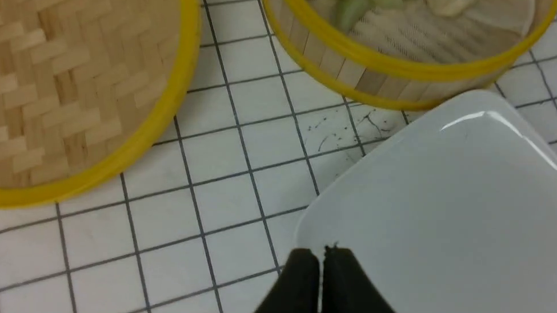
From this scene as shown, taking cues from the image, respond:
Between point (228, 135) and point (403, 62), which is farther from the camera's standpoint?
point (228, 135)

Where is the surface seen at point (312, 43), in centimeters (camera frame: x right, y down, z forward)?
(2.7, -9.0, 40.9)

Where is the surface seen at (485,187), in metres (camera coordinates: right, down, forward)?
(0.174, 0.026, 0.424)

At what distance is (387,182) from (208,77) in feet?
0.568

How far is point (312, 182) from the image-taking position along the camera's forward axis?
416mm

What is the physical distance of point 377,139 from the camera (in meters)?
0.435

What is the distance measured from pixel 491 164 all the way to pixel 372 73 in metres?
0.134

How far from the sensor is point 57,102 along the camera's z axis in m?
0.401

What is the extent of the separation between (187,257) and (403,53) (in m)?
0.244

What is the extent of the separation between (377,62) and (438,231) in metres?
0.144

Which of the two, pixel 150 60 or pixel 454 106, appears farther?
pixel 454 106

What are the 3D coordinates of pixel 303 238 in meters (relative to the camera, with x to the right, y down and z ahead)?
(0.019, 0.061, 0.379)

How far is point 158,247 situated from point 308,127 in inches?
6.01

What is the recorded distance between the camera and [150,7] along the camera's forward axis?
1.300 ft

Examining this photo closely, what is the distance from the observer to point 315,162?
422 mm

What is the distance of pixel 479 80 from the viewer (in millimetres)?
412

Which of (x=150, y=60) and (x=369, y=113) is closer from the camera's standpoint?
(x=150, y=60)

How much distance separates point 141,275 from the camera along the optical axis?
378 millimetres

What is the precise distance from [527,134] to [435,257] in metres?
0.137

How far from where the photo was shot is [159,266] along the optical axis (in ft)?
1.253

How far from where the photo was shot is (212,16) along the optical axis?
1.515 ft
